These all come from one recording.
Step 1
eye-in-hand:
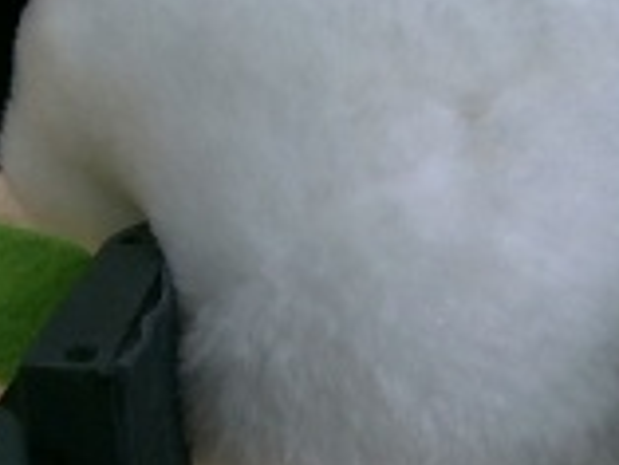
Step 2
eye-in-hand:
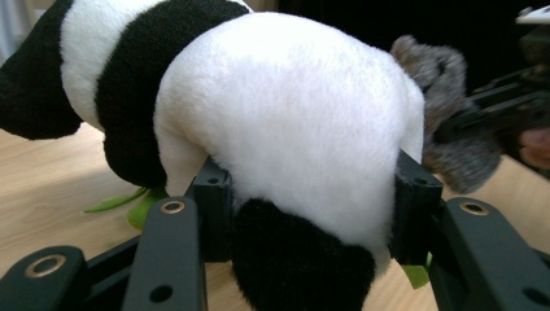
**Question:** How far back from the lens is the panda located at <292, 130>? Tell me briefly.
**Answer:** Roughly 81 millimetres from the viewpoint.

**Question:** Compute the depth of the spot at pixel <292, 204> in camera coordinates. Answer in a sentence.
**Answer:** The camera is 82 millimetres from the spot at pixel <292, 204>.

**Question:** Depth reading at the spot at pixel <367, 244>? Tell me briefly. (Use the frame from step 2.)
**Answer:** Maybe 82 millimetres.

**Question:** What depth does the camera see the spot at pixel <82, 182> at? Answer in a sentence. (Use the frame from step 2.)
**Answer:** It's roughly 219 millimetres from the lens.

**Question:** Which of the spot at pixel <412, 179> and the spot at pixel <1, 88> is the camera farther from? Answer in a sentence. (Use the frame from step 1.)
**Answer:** The spot at pixel <1, 88> is further.

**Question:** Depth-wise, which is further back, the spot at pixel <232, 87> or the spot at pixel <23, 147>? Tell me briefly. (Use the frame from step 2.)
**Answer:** the spot at pixel <23, 147>

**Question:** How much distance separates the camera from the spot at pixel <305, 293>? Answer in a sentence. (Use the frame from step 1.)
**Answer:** It's 78 millimetres away.

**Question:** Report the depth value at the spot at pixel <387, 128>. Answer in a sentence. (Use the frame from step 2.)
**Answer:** The depth is 81 millimetres.

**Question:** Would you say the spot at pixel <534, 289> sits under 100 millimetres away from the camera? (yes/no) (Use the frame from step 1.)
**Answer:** Yes.

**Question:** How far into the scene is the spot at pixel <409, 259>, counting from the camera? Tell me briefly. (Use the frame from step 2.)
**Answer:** About 81 millimetres.

